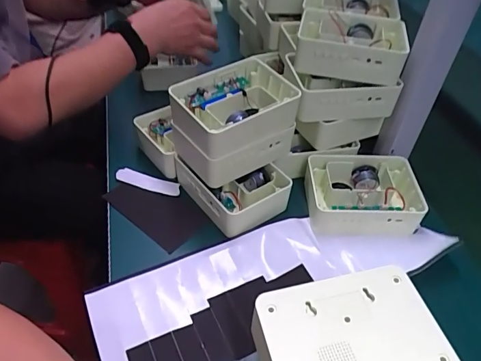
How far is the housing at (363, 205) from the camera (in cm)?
55.5
